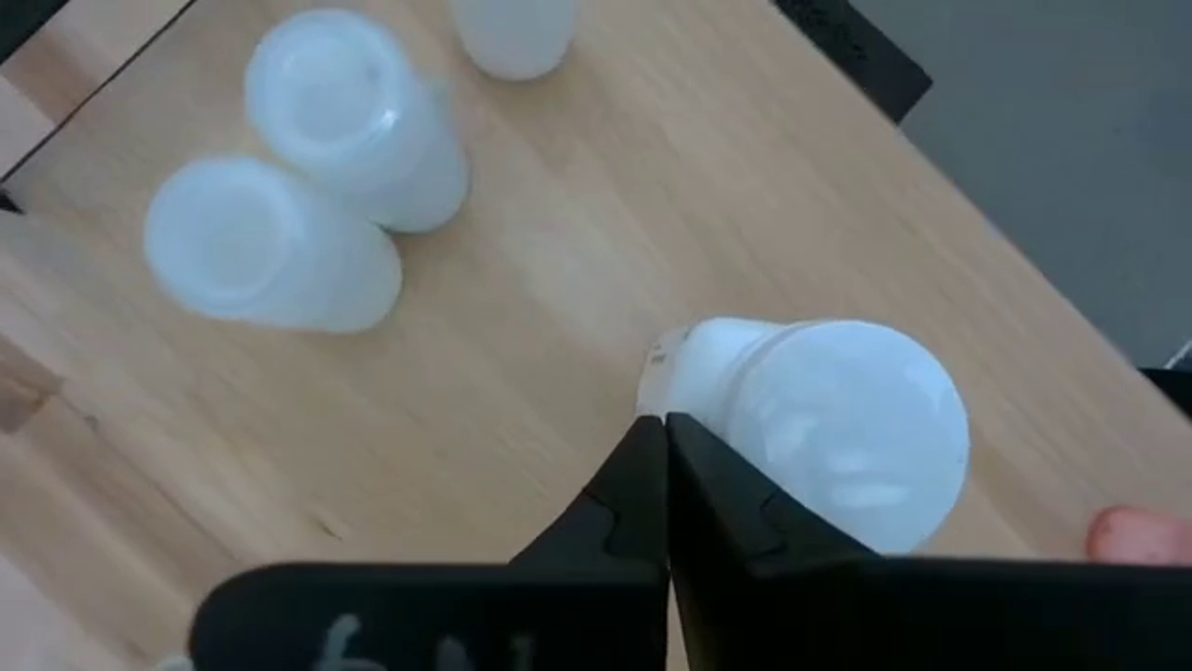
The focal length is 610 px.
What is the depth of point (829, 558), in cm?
6.0
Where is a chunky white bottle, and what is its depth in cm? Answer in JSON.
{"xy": [514, 30], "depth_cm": 15.3}
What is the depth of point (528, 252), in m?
0.17
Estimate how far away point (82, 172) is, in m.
0.31
